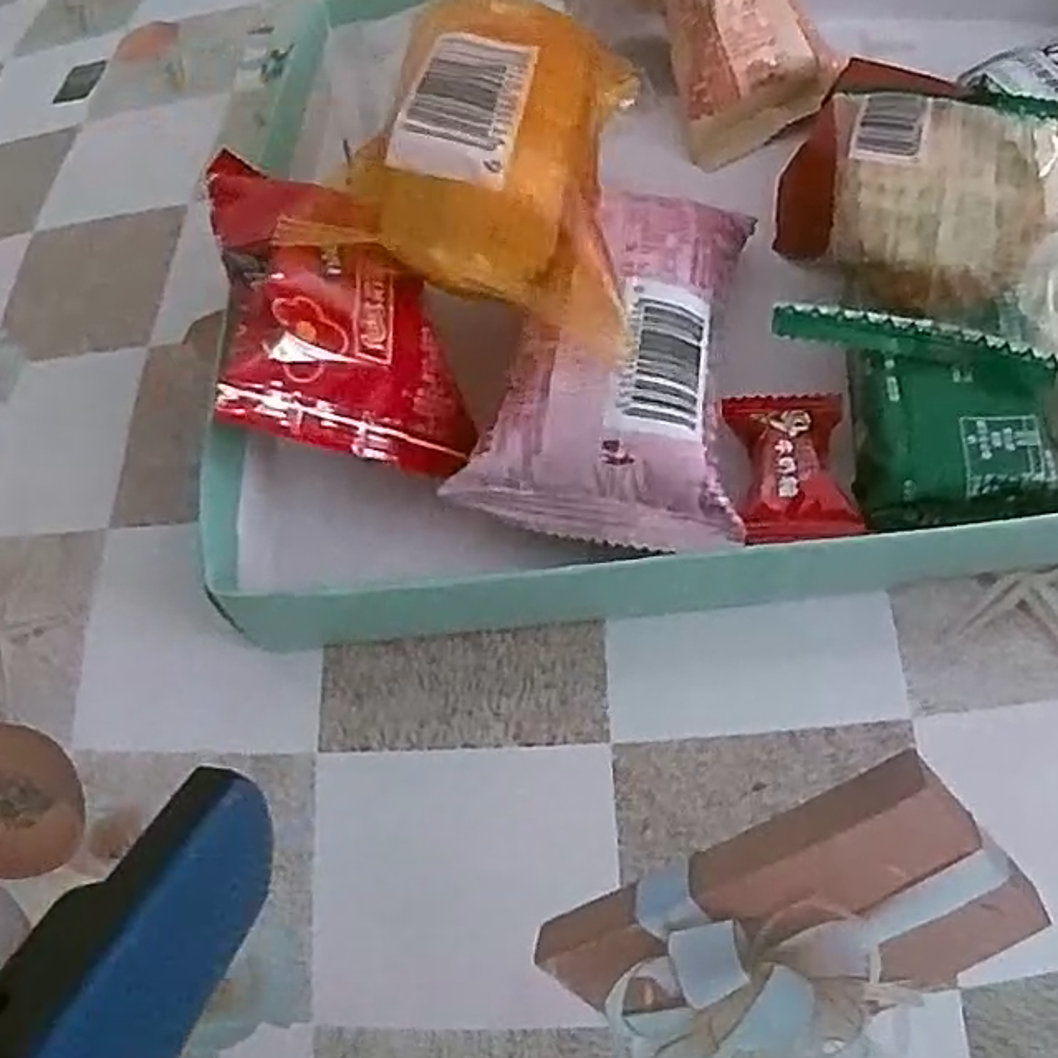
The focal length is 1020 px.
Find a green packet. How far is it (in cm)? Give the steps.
Position in the image: (946, 406)
Edges: (914, 320), (939, 526)
Apparent size = √((939 − 914)² + (526 − 320)²) = 208 px
Physical size ≈ 4.7 cm
Depth = focal length × physical size ÷ apparent size = 1020 × 4.7 ÷ 208 = 23.0 cm
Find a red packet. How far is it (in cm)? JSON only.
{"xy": [798, 495], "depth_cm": 22.6}
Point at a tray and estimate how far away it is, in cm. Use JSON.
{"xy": [320, 548], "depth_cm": 23.5}
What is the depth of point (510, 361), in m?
0.235
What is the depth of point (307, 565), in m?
0.232
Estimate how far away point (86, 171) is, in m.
0.313
